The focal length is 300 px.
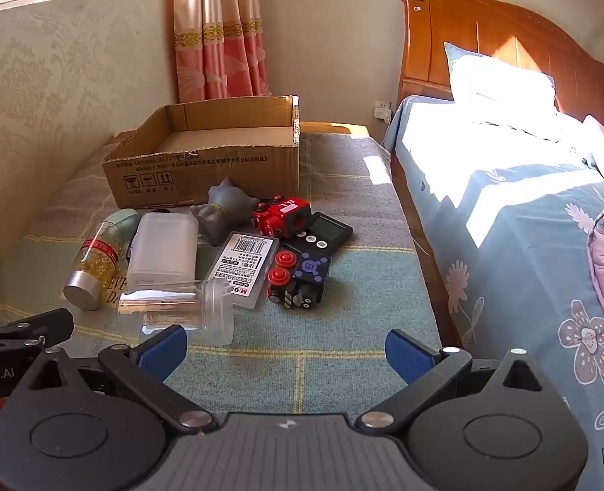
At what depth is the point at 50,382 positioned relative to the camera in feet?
0.20

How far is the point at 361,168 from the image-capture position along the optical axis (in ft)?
1.55

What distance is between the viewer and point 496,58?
1.10 metres

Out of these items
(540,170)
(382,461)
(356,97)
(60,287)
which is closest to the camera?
(382,461)

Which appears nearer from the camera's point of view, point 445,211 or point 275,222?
point 275,222

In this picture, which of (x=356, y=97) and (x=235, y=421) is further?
(x=356, y=97)

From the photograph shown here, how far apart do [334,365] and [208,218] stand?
0.613ft

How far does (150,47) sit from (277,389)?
0.94m

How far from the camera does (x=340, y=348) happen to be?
245 millimetres

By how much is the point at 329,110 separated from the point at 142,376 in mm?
1651

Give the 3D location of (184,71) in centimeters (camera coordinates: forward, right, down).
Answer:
(87.0, -38.6, -59.5)

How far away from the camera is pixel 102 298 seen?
0.883 ft

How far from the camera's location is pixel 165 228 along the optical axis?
28.4 centimetres

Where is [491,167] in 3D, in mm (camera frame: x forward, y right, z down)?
(769, 560, -235)

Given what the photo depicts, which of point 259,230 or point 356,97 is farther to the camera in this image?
point 356,97

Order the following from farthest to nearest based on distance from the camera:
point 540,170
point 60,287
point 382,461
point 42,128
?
1. point 540,170
2. point 42,128
3. point 60,287
4. point 382,461

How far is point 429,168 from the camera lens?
1011mm

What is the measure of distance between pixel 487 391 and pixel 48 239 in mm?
494

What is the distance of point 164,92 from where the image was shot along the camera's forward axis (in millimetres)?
846

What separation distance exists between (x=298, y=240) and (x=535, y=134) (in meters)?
1.49

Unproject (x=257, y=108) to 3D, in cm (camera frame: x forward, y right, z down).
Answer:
(53.5, -8.1, -25.7)

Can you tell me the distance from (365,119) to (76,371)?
5.625ft

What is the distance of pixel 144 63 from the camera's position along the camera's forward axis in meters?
0.68
